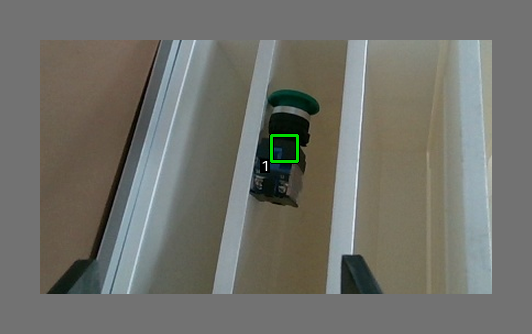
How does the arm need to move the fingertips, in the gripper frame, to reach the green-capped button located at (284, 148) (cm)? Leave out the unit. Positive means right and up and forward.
3.4, 2.4, 12.2
